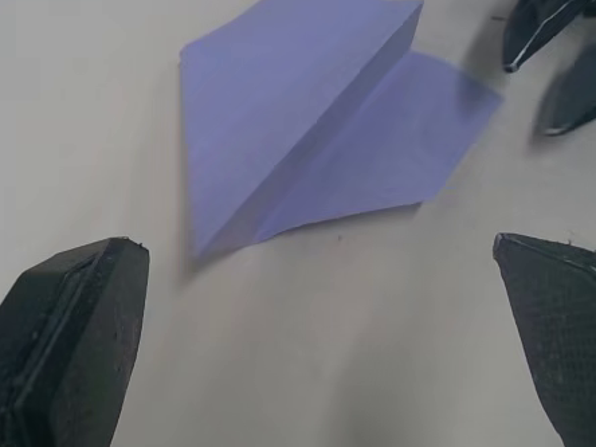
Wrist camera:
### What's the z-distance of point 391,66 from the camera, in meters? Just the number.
0.219

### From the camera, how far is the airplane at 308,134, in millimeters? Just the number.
187

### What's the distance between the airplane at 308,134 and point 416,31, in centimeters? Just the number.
8.3

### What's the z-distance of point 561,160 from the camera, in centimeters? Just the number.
20.3

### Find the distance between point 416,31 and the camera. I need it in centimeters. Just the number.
23.0

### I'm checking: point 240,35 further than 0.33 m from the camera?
Nope

